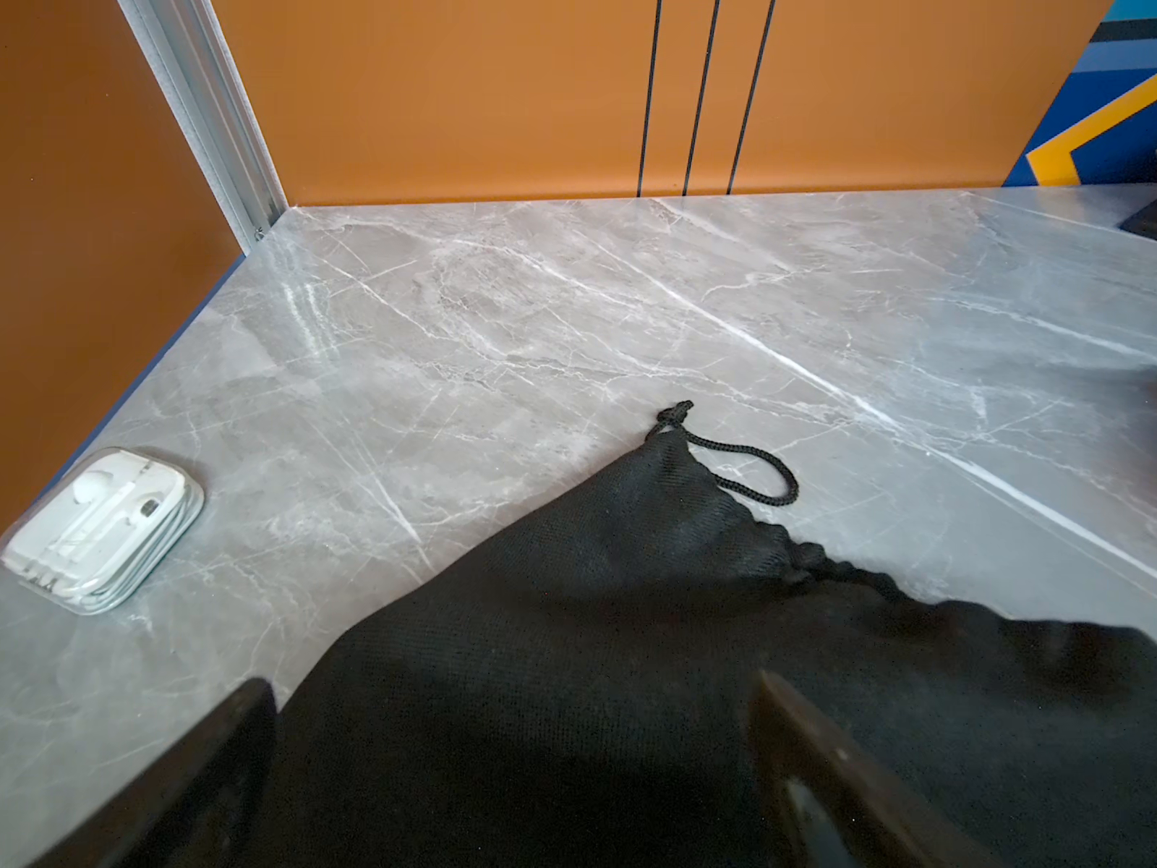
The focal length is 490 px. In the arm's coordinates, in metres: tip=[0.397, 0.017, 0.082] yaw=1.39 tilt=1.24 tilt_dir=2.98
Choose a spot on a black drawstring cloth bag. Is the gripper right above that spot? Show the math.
Black drawstring cloth bag: pixel (584, 602)
Going straight down, the gripper lands at: (521, 743)
Error right in the image ≈ 0.019 m
Error up in the image ≈ 0.037 m
Image right, in the arm's axes = (cos(yaw), sin(yaw)) = (cos(1.39), sin(1.39)) = (0.180, 0.984)
Image up, in the arm's axes = (-sin(yaw), cos(yaw)) = (-0.984, 0.180)
Move = error right × image right + error up × image up = 0.019 × (0.180, 0.984) + 0.037 × (-0.984, 0.180) = (-0.033, 0.025) m
Target = tip + move = (0.397, 0.017) + (-0.033, 0.025) = (0.364, 0.042) m
Distance to move = √((-0.033)² + 0.025²) = 0.041 m
Lined up (within 0.02 m)? 0.041 ≥ 0.02, so no
